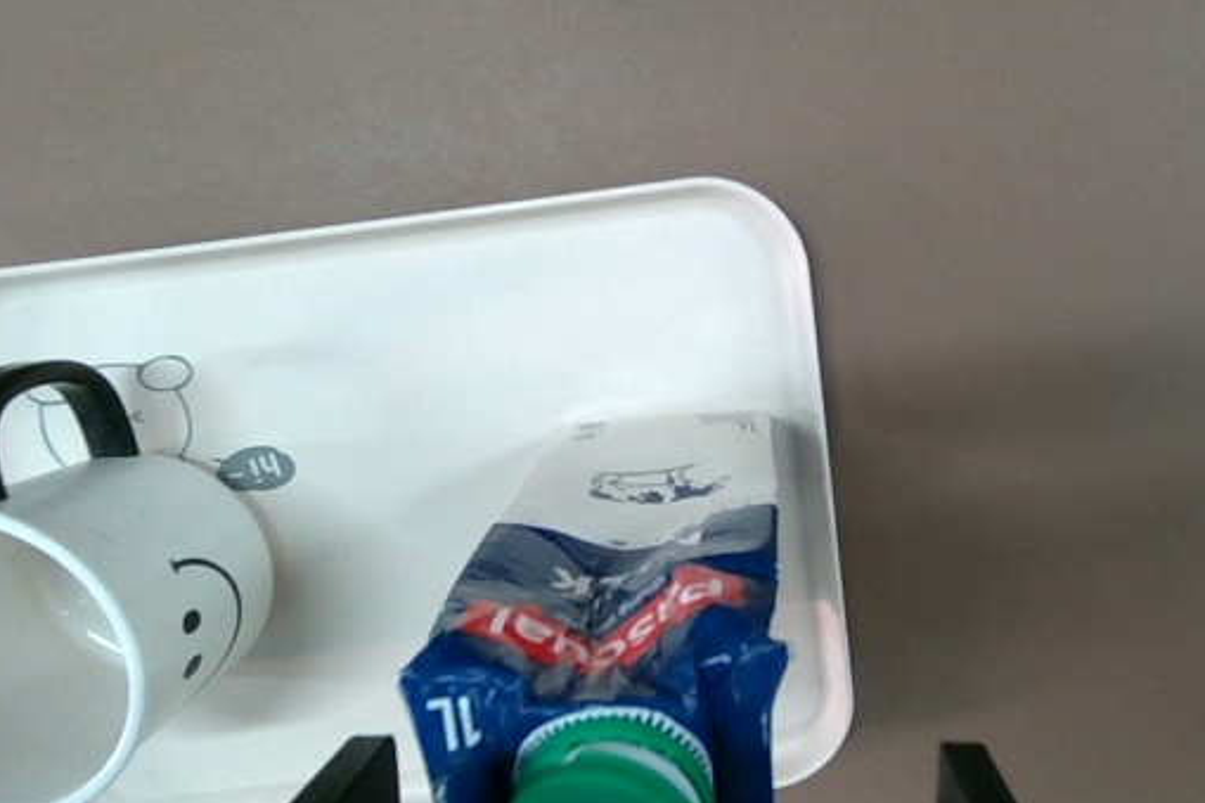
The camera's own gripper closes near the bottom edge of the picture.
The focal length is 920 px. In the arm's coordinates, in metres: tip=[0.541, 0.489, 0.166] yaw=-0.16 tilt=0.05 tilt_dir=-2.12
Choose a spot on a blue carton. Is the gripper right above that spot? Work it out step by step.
Blue carton: at (595, 654)
Where the gripper would land: (677, 766)
Gap right in the image ≈ -0.012 m
Gap up in the image ≈ 0.024 m
Image right, in the arm's axes = (cos(yaw), sin(yaw)) = (cos(-0.16), sin(-0.16)) = (0.987, -0.159)
Image up, in the arm's axes = (-sin(yaw), cos(yaw)) = (0.159, 0.987)
Move = gap right * image right + gap up * image up = -0.012 * (0.987, -0.159) + 0.024 * (0.159, 0.987) = (-0.008, 0.026) m
Target = tip + move = (0.541, 0.489) + (-0.008, 0.026) = (0.533, 0.515) m
Length of the move = sqrt((-0.008)^2 + 0.026^2) = 0.027 m
Lined up (within 0.02 m)? 0.027 >= 0.02, so no
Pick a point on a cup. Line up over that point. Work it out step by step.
Cup: at (117, 614)
Where the gripper would land: (677, 766)
Gap right in the image ≈ -0.154 m
Gap up in the image ≈ 0.001 m
Image right, in the arm's axes = (cos(yaw), sin(yaw)) = (cos(-0.16), sin(-0.16)) = (0.987, -0.159)
Image up, in the arm's axes = (-sin(yaw), cos(yaw)) = (0.159, 0.987)
Move = gap right * image right + gap up * image up = -0.154 * (0.987, -0.159) + 0.001 * (0.159, 0.987) = (-0.152, 0.025) m
Target = tip + move = (0.541, 0.489) + (-0.152, 0.025) = (0.389, 0.514) m
Length of the move = sqrt((-0.152)^2 + 0.025^2) = 0.154 m
Already lined up (within 0.02 m)? 0.154 >= 0.02, so no
